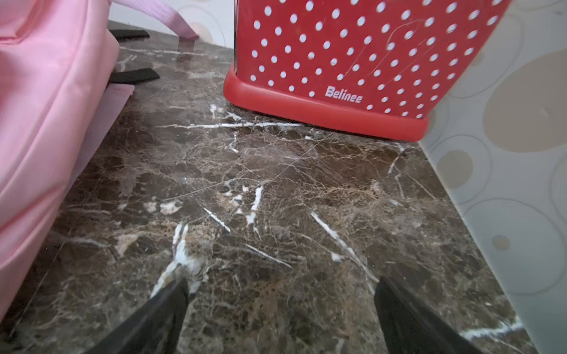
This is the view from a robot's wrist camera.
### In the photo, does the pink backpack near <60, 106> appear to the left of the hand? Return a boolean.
True

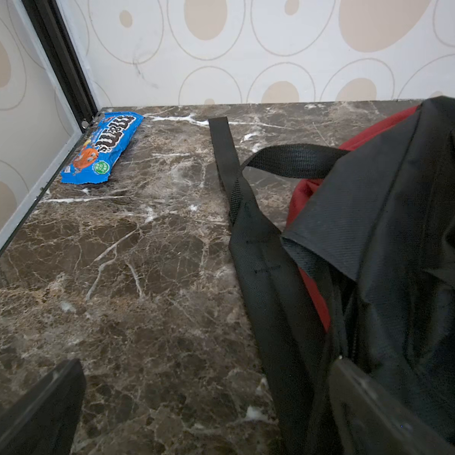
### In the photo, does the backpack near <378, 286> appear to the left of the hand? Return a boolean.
False

